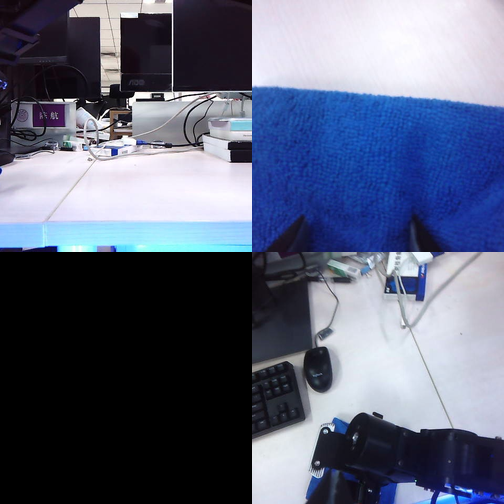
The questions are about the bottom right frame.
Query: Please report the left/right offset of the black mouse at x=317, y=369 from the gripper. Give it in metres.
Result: That's 0.081 m left.
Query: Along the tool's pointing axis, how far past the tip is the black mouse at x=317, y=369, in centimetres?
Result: 39.2 cm in the pointing direction.
